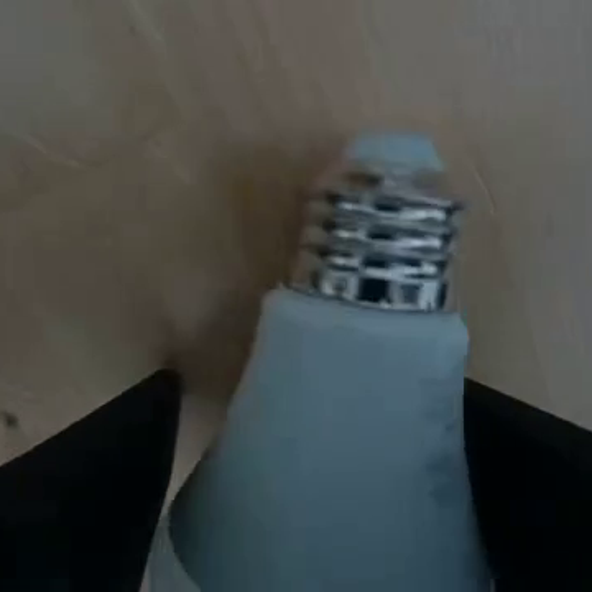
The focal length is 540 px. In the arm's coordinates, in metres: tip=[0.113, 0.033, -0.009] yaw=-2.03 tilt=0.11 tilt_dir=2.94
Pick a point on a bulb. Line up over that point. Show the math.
Bulb: at (324, 502)
Spot straight below the gripper: (308, 390)
Error right in the picture ≈ -0.002 m
Error up in the picture ≈ 0.004 m
Picture right, in the arm's axes = (cos(yaw), sin(yaw)) = (cos(-2.03), sin(-2.03)) = (-0.443, -0.896)
Picture up, in the arm's axes = (-sin(yaw), cos(yaw)) = (0.896, -0.443)
Move = error right · picture right + error up · picture up = -0.002 · (-0.443, -0.896) + 0.004 · (0.896, -0.443) = (0.004, 0.000) m
Goal = tip + move = (0.113, 0.033) + (0.004, 0.000) = (0.117, 0.033) m
Length of the move = √(0.004² + 0.000²) = 0.004 m
Lined up before moving (within 0.02 m)? 0.004 < 0.02, so yes
